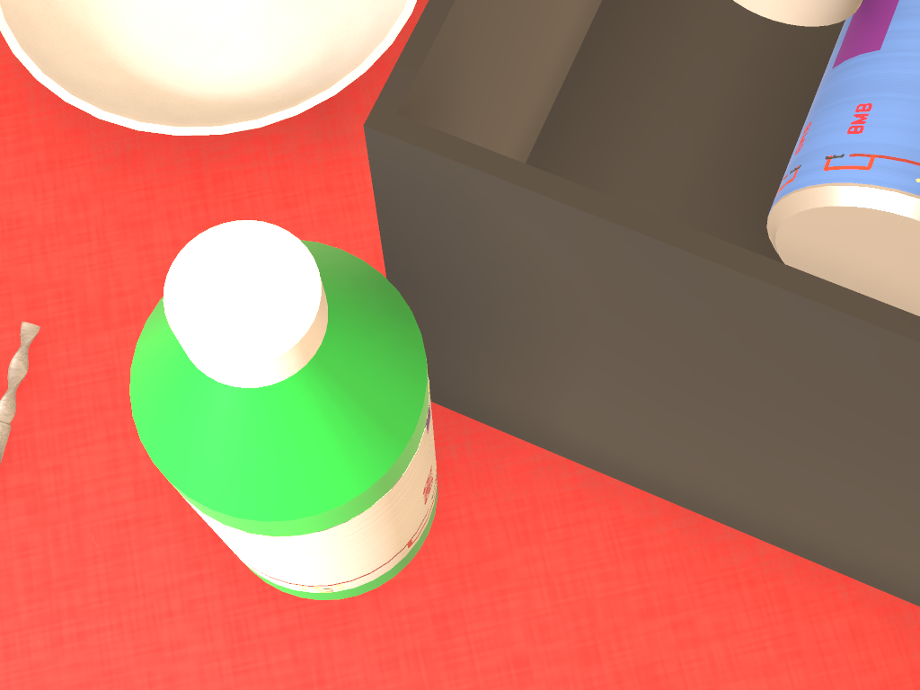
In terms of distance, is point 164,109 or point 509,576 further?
point 164,109

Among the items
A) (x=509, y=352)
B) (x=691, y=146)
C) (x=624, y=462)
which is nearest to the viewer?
(x=509, y=352)

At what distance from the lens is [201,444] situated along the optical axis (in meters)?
0.271

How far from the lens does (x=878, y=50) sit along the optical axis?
0.376 m

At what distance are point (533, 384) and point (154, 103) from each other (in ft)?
0.566

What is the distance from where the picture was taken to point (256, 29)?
1.481 feet

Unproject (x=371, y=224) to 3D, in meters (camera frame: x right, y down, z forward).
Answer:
(-0.030, -0.040, 0.431)

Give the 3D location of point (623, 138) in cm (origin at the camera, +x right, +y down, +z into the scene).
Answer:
(5.5, -7.0, 43.7)

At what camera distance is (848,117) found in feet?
1.213

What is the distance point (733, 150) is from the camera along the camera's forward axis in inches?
17.16

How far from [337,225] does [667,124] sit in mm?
117

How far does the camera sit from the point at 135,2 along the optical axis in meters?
0.455

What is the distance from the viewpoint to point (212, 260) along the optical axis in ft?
0.810

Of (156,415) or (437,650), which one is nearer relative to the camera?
(156,415)

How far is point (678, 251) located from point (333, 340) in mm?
72

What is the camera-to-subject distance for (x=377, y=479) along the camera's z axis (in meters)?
0.284

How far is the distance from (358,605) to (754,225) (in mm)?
178
